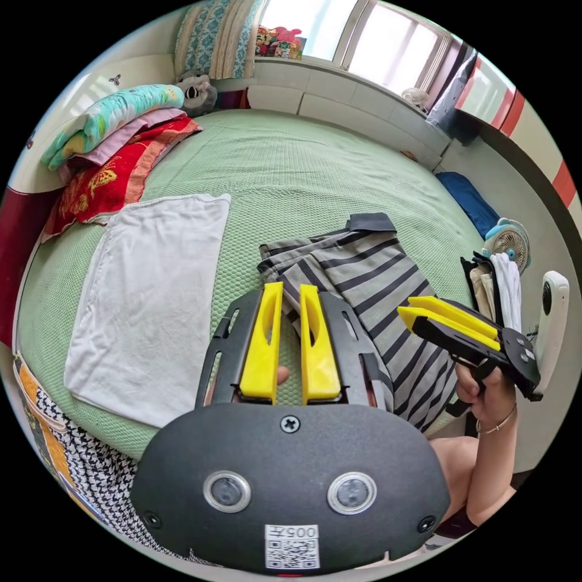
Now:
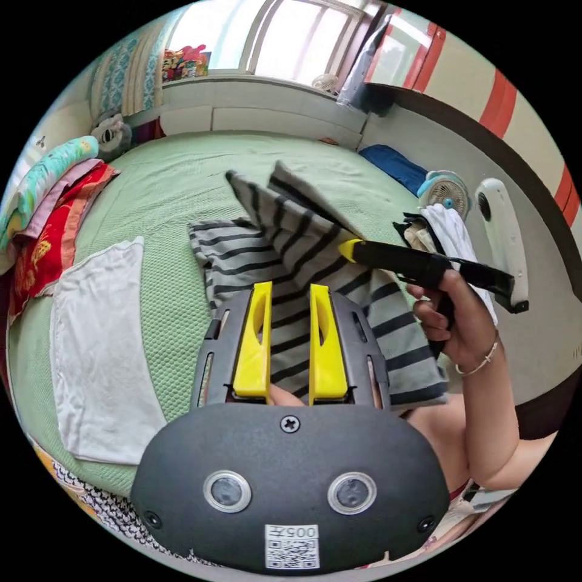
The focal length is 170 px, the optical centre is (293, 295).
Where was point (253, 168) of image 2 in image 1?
[342, 163]
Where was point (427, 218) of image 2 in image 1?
[494, 265]
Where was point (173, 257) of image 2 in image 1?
[263, 226]
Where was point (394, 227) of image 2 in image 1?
[461, 262]
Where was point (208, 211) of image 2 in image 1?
[301, 192]
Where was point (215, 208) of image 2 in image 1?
[308, 191]
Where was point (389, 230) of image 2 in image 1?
[456, 264]
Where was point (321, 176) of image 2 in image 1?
[404, 190]
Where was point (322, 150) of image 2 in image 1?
[404, 163]
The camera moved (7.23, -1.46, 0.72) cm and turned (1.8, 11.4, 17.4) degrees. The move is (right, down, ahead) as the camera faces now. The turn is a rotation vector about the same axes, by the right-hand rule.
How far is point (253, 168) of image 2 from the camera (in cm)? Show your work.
In image 1: (342, 163)
Lens distortion: too large to triangulate
Estimated depth ~ 48.3 cm
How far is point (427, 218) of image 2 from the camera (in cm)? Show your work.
In image 1: (494, 265)
Lens distortion: too large to triangulate
Estimated depth ~ 33.4 cm
